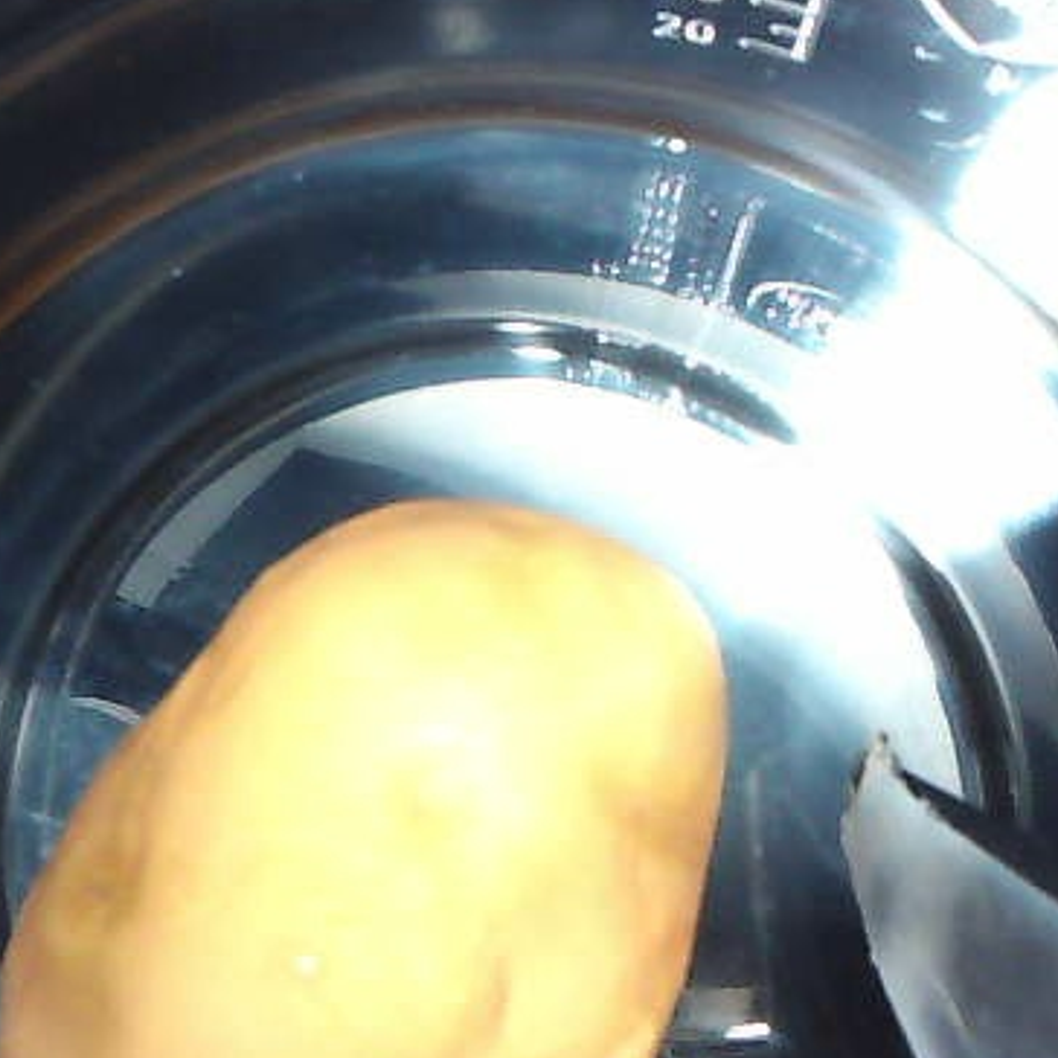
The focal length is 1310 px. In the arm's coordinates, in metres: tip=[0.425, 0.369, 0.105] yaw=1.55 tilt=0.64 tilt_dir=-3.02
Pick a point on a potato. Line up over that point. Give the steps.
Potato: pixel (373, 858)
Going straight down, the gripper lands at: (394, 786)
Gap right in the picture ≈ 0.001 m
Gap up in the picture ≈ -0.007 m
Picture right, in the arm's axes = (cos(yaw), sin(yaw)) = (cos(1.55), sin(1.55)) = (0.021, 1.000)
Picture up, in the arm's axes = (-sin(yaw), cos(yaw)) = (-1.000, 0.021)
Move = gap right × picture right + gap up × picture up = 0.001 × (0.021, 1.000) + (-0.007) × (-1.000, 0.021) = (0.007, 0.001) m
Target = tip + move = (0.425, 0.369) + (0.007, 0.001) = (0.432, 0.370) m
Distance to move = √(0.007² + 0.001²) = 0.007 m
Lined up before the move (within 0.02 m)? 0.007 < 0.02, so yes
